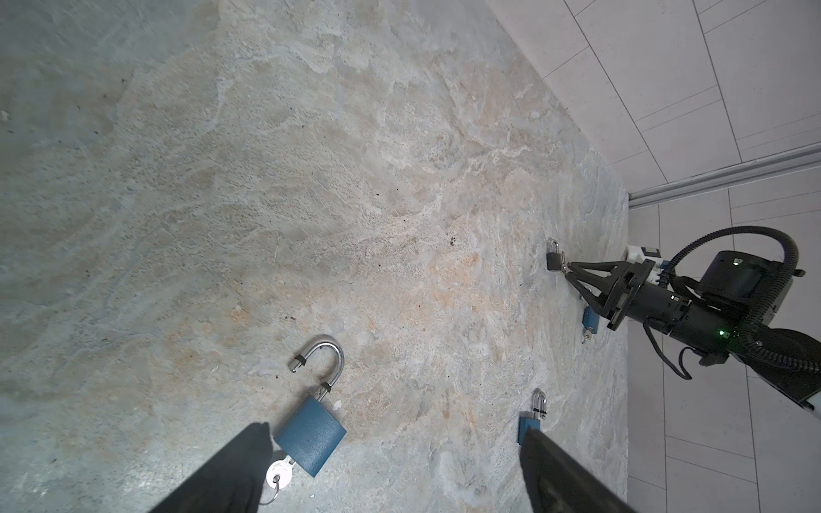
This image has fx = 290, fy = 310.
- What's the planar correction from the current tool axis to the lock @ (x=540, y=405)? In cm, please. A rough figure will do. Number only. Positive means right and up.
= (22, -27)
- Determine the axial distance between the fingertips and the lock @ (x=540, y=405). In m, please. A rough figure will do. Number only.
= 0.24
